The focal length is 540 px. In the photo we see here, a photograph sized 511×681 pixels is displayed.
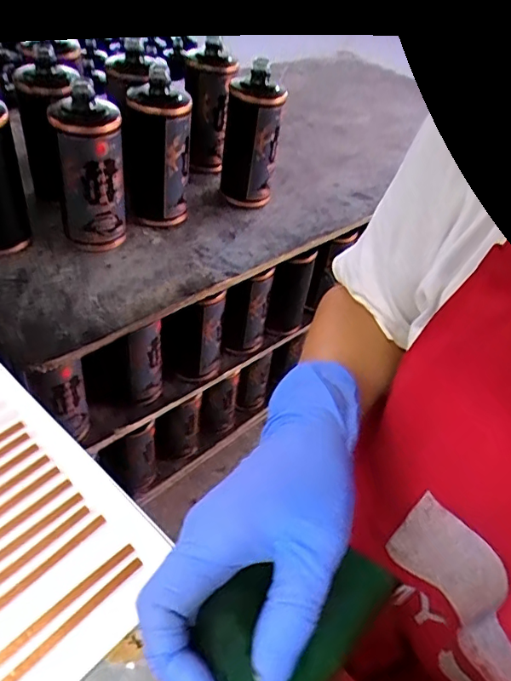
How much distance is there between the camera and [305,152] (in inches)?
38.05

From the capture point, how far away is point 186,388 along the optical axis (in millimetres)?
806

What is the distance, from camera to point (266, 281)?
0.789m

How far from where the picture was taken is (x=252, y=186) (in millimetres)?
775

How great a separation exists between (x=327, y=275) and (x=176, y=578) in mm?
757

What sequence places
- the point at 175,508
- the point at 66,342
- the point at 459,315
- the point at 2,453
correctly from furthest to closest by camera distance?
the point at 175,508, the point at 66,342, the point at 2,453, the point at 459,315

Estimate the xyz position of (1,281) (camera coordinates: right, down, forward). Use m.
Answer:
(-0.301, -0.070, 0.634)

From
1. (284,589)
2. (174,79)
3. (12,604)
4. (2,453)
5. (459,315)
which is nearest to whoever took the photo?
(284,589)

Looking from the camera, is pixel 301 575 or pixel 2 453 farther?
pixel 2 453

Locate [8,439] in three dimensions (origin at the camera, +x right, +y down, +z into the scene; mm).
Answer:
(-169, 68, 367)

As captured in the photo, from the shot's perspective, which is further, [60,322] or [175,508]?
[175,508]

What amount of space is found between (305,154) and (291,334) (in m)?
0.327

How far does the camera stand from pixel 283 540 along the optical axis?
0.214m

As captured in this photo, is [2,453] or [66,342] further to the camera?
[66,342]

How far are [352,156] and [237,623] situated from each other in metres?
0.920

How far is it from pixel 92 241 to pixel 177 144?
161mm

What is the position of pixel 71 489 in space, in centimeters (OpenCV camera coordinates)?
(-11.9, 9.6, 34.6)

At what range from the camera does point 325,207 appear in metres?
0.838

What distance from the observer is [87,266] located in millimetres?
658

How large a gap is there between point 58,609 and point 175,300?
15.40 inches

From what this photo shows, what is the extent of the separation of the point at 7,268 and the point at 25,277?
0.108 feet

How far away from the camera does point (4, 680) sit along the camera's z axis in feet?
0.904

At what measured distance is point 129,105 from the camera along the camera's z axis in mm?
606
